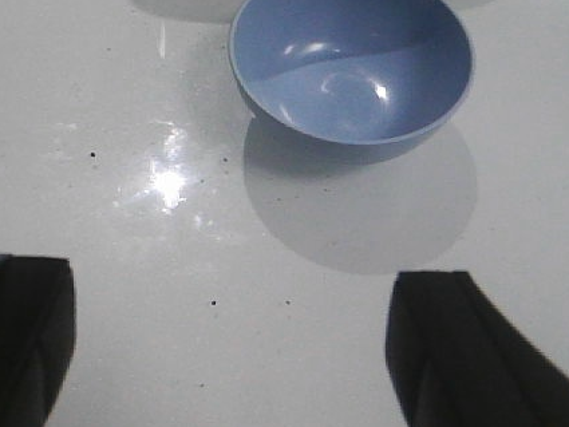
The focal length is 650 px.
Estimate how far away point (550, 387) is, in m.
0.081
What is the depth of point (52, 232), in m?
0.361
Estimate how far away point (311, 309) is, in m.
0.339
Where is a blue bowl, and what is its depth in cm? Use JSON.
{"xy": [346, 52], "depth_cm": 42.6}
